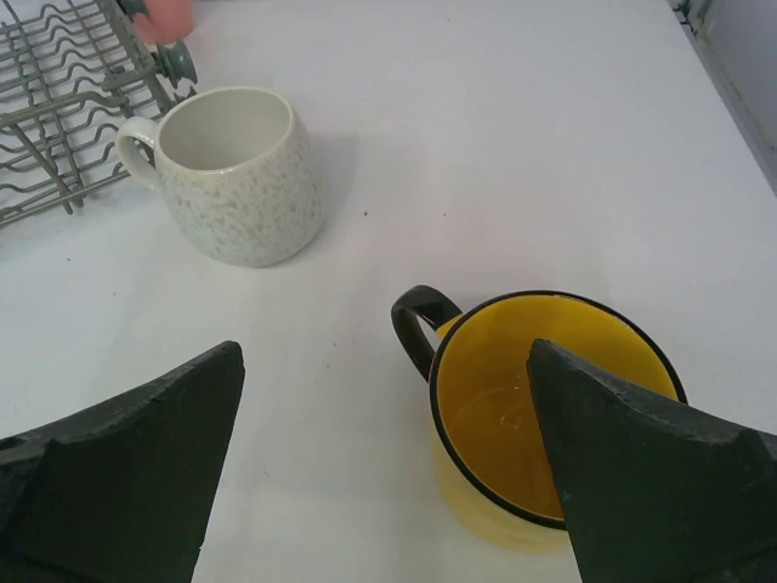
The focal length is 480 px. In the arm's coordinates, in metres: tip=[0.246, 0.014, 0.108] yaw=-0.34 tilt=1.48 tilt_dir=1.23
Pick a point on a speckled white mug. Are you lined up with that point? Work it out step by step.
Speckled white mug: pixel (236, 176)
Spot straight below the gripper: (400, 443)
Error right in the picture ≈ -0.079 m
Error up in the picture ≈ 0.113 m
Picture right, in the arm's axes = (cos(yaw), sin(yaw)) = (cos(-0.34), sin(-0.34)) = (0.943, -0.333)
Picture up, in the arm's axes = (-sin(yaw), cos(yaw)) = (0.333, 0.943)
Move = error right · picture right + error up · picture up = -0.079 · (0.943, -0.333) + 0.113 · (0.333, 0.943) = (-0.037, 0.133) m
Goal = tip + move = (0.246, 0.014) + (-0.037, 0.133) = (0.209, 0.147) m
Length of the move = √((-0.037)² + 0.133²) = 0.138 m
Lined up (within 0.02 m)? 0.138 ≥ 0.02, so no
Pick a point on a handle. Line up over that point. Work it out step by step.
Handle: pixel (421, 303)
Spot straight below the gripper: (400, 443)
Error right in the picture ≈ 0.012 m
Error up in the picture ≈ 0.037 m
Picture right, in the arm's axes = (cos(yaw), sin(yaw)) = (cos(-0.34), sin(-0.34)) = (0.943, -0.333)
Picture up, in the arm's axes = (-sin(yaw), cos(yaw)) = (0.333, 0.943)
Move = error right · picture right + error up · picture up = 0.012 · (0.943, -0.333) + 0.037 · (0.333, 0.943) = (0.024, 0.031) m
Goal = tip + move = (0.246, 0.014) + (0.024, 0.031) = (0.270, 0.045) m
Length of the move = √(0.024² + 0.031²) = 0.039 m
Already lined up (within 0.02 m)? 0.039 ≥ 0.02, so no
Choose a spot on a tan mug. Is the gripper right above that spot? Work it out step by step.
Tan mug: pixel (492, 468)
Spot straight below the gripper: (400, 443)
Error right in the picture ≈ 0.043 m
Error up in the picture ≈ -0.014 m
Picture right, in the arm's axes = (cos(yaw), sin(yaw)) = (cos(-0.34), sin(-0.34)) = (0.943, -0.333)
Picture up, in the arm's axes = (-sin(yaw), cos(yaw)) = (0.333, 0.943)
Move = error right · picture right + error up · picture up = 0.043 · (0.943, -0.333) + (-0.014) · (0.333, 0.943) = (0.036, -0.028) m
Goal = tip + move = (0.246, 0.014) + (0.036, -0.028) = (0.282, -0.014) m
Length of the move = √(0.036² + (-0.028)²) = 0.046 m
Lined up (within 0.02 m)? 0.046 ≥ 0.02, so no
